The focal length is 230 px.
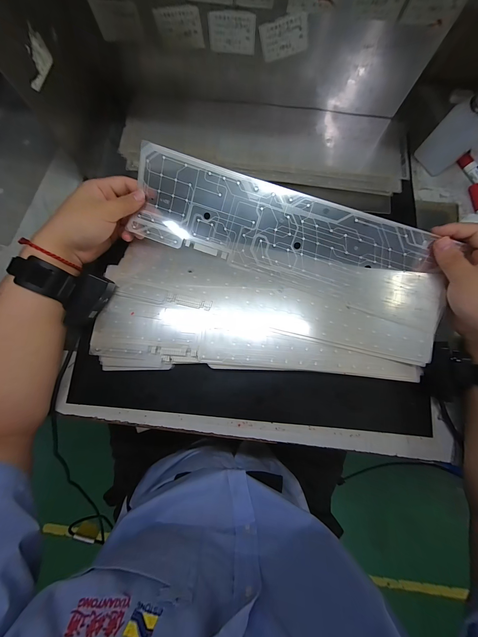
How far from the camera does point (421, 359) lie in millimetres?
289

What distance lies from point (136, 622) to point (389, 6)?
642 millimetres

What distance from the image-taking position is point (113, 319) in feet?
1.005

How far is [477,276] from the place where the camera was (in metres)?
0.244

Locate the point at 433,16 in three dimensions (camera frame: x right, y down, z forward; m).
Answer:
(0.232, -0.360, 0.277)

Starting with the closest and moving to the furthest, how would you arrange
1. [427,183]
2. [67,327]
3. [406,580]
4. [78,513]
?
1. [67,327]
2. [427,183]
3. [78,513]
4. [406,580]

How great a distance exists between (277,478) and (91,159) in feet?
2.029

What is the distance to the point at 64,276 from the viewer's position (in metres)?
0.279

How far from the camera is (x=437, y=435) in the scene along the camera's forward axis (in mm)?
306

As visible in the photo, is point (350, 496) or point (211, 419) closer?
point (211, 419)

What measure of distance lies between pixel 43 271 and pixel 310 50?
44.7cm

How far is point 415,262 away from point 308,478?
0.465 metres

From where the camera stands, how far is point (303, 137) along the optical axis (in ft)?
1.289

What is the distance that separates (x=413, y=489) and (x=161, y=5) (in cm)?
153.1

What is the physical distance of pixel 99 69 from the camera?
14.48 inches

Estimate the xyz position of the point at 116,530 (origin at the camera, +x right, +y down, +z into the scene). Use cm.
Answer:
(-16.1, 28.0, 30.6)

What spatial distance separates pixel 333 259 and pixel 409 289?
0.348ft

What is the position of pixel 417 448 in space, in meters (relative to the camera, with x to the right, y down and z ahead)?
(0.233, 0.171, 0.305)

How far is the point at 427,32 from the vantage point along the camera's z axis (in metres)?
0.291

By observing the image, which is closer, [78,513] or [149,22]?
[149,22]

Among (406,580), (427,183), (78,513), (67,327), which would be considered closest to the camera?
(67,327)

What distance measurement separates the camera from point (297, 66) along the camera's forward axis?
33.4 centimetres

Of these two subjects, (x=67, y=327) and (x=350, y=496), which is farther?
(x=350, y=496)
